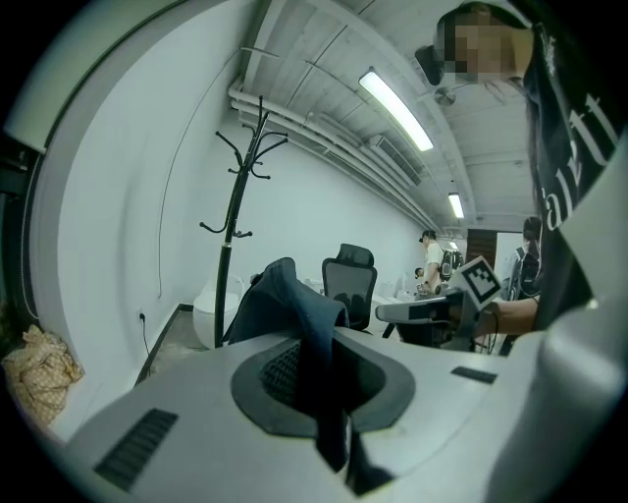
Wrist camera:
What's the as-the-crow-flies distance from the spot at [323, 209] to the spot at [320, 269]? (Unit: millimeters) 964 millimeters.
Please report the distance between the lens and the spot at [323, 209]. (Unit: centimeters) 229.6 centimeters.
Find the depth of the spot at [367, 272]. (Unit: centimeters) 127.2 centimeters.
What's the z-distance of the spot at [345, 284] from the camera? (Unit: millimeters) 1198 millimeters.
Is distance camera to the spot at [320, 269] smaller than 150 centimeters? Nope.
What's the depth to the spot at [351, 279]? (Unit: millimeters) 1221 millimeters.
